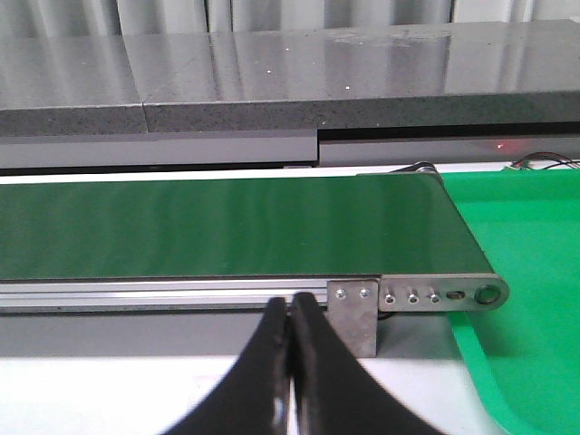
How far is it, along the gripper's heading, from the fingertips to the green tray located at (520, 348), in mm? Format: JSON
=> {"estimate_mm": 165}
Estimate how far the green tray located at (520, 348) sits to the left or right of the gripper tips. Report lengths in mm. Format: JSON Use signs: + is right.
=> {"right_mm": 160}
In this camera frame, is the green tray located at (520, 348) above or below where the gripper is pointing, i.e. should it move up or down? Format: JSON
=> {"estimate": "down"}
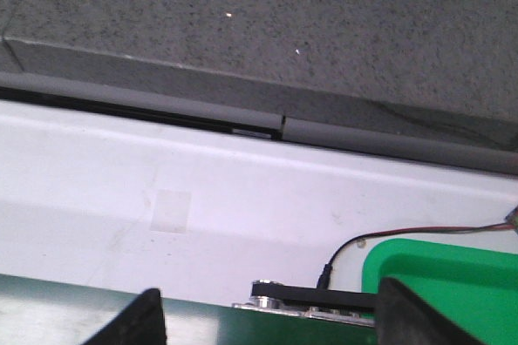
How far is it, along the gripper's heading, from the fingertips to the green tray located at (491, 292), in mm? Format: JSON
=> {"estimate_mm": 222}
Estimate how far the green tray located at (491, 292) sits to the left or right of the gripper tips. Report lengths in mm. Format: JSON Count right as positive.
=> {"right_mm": 187}
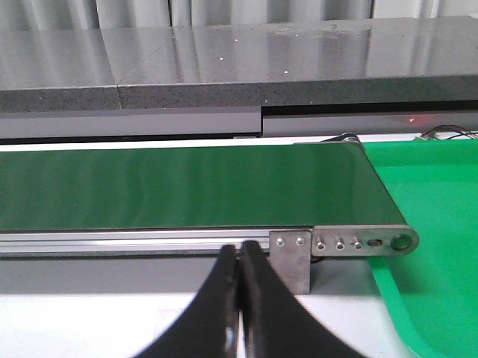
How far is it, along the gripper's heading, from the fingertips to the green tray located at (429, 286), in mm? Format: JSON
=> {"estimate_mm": 165}
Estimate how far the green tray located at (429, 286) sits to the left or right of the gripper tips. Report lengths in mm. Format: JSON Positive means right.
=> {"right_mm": 160}
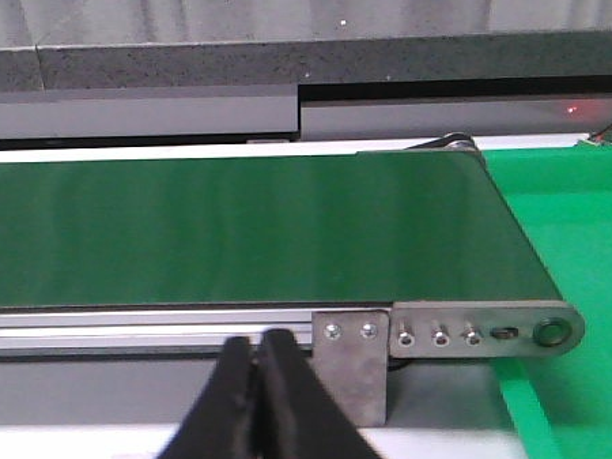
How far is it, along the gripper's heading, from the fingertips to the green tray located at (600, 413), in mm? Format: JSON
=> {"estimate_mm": 166}
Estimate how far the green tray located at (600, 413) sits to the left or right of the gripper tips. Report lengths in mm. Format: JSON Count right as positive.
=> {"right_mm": 159}
